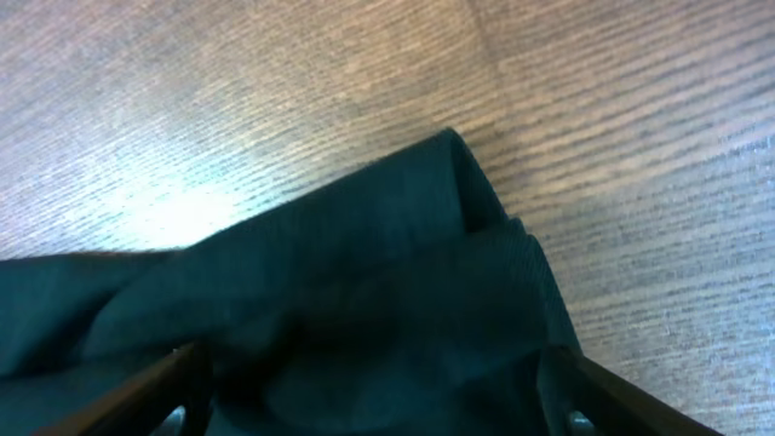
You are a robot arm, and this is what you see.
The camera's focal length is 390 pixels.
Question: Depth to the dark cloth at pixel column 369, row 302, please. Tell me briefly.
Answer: About 0.12 metres.

